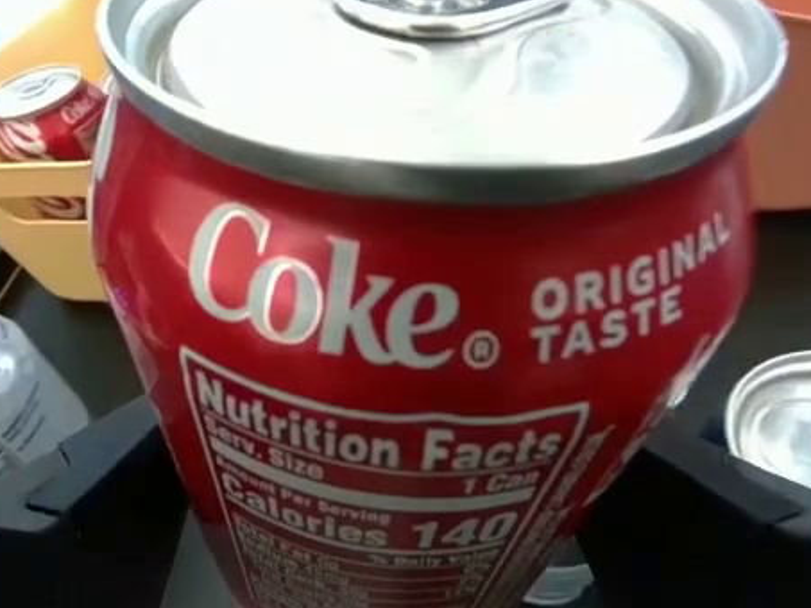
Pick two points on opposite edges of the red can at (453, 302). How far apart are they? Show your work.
Real size ~ 6.0 cm
Edge pixels: (111, 302), (740, 302)
Size in pixels = 740 - 111 = 629 px
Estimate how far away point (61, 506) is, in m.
0.06
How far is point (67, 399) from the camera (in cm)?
22.2
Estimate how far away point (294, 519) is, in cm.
6.4
